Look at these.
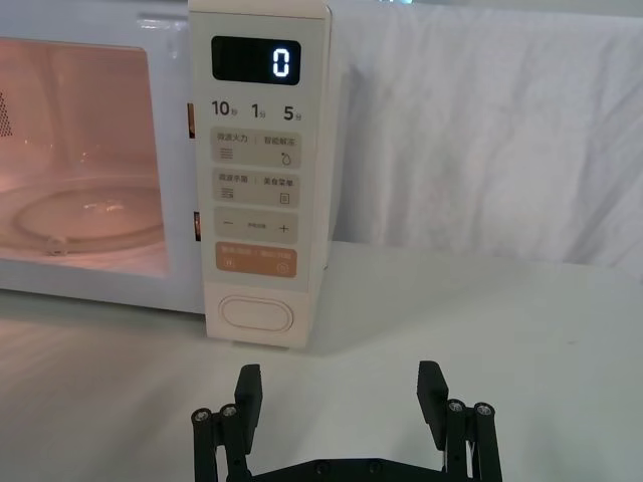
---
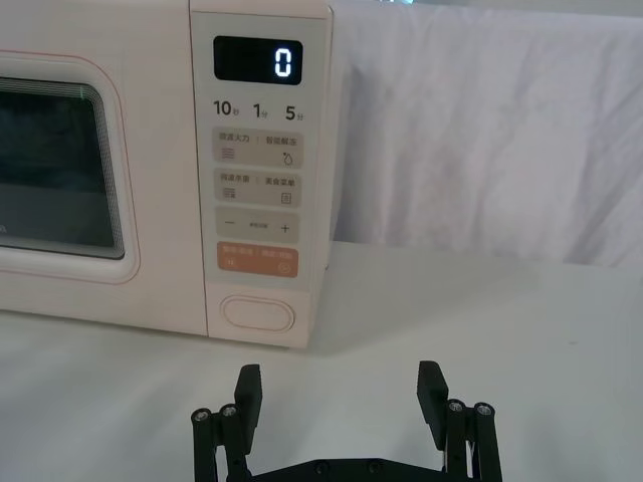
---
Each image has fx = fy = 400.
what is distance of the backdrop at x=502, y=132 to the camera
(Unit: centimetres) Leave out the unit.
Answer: 54.4
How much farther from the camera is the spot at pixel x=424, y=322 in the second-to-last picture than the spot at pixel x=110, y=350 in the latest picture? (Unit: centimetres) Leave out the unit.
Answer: 7.1
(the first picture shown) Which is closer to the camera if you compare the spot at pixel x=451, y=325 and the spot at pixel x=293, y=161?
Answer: spot at pixel x=293, y=161
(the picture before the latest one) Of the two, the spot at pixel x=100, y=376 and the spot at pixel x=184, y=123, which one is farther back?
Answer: spot at pixel x=100, y=376
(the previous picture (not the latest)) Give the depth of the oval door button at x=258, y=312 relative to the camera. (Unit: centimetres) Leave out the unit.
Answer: 29.9
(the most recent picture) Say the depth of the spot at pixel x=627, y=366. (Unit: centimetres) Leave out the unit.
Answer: 34.1
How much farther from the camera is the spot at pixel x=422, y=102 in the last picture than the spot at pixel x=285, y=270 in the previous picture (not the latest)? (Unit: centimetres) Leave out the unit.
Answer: 25.8
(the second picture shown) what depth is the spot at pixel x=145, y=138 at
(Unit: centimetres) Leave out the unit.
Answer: 25.5
